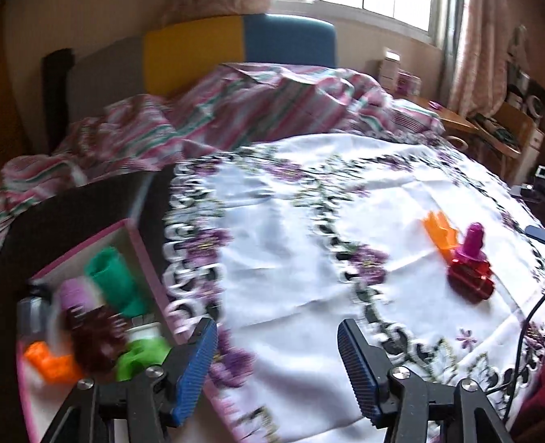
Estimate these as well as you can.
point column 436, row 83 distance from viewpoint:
123 centimetres.
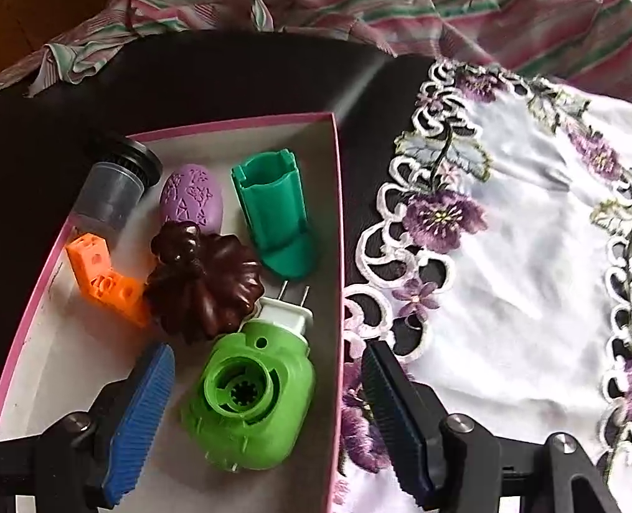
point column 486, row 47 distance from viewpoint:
49 centimetres.
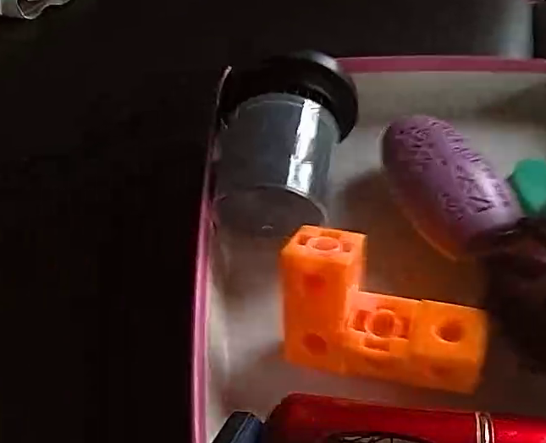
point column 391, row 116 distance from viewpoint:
25 centimetres.
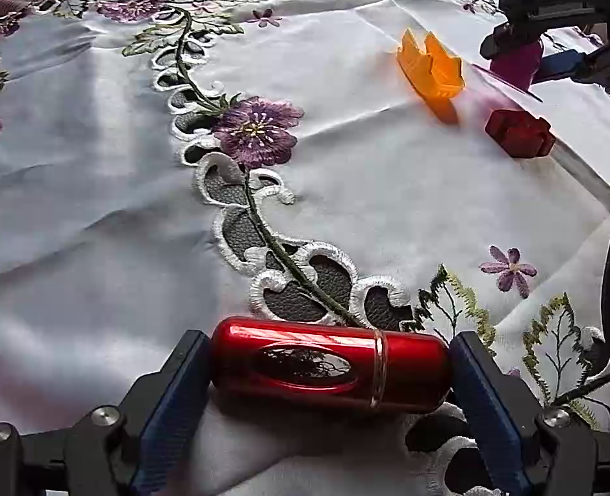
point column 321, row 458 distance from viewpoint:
12 centimetres.
